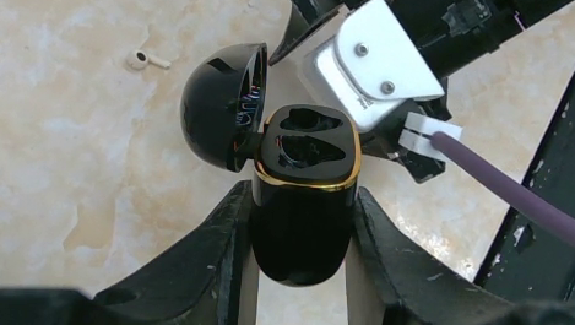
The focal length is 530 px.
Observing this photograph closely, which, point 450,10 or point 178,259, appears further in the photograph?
point 450,10

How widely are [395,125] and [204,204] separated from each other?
18.7 centimetres

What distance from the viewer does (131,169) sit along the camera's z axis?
14.76 inches

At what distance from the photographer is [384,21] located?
22.5cm

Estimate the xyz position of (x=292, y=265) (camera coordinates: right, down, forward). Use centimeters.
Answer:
(0.1, 2.1, 11.3)

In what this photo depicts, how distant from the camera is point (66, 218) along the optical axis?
358mm

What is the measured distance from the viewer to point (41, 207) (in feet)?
1.171

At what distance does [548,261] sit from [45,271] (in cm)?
36.1

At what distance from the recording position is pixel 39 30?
15.53 inches

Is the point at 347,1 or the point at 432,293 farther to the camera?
the point at 347,1

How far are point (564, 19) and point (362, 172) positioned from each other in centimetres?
26.5

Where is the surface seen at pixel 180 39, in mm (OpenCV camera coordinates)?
(-83, -96, 412)

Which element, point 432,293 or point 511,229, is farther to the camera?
point 511,229

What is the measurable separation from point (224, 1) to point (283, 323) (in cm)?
25.3

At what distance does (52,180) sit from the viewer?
363 millimetres

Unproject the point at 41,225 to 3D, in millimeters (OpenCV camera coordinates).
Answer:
(-162, 41, 354)

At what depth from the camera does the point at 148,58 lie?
391 mm

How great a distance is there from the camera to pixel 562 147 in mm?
440

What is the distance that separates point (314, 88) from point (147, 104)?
0.195m

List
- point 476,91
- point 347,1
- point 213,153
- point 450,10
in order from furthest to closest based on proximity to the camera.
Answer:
point 476,91
point 347,1
point 450,10
point 213,153

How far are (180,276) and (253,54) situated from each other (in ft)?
0.166

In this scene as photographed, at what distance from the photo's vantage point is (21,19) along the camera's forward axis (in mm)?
394

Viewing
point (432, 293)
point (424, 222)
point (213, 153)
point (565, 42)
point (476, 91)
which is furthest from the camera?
point (565, 42)
